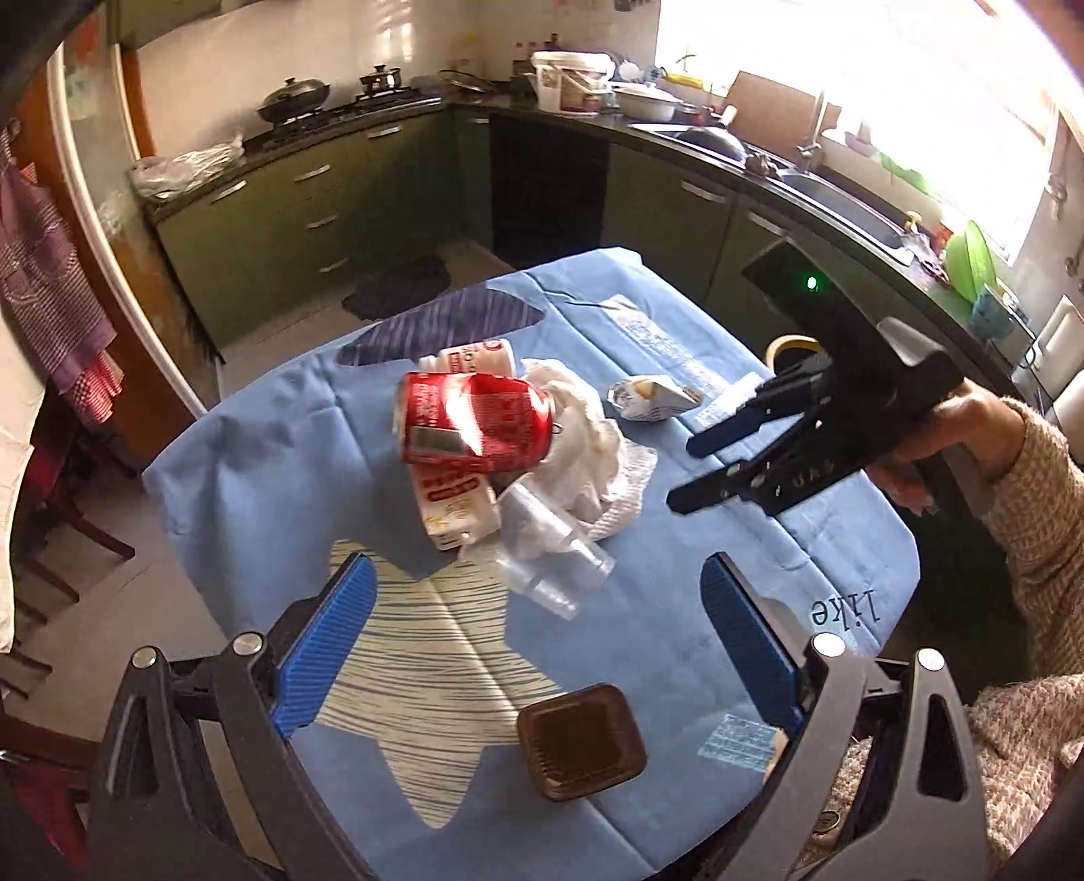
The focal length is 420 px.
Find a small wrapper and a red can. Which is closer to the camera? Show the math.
Small wrapper: pixel (641, 399), depth ~ 36.1 cm
Red can: pixel (483, 423), depth ~ 28.8 cm
Depths: 28.8 < 36.1
Closer: red can
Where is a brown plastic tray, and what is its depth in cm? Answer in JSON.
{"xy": [581, 741], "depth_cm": 22.8}
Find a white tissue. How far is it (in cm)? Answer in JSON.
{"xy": [593, 472], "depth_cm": 32.3}
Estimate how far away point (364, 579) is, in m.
0.11
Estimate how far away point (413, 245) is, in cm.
172.9
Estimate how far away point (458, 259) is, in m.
1.85
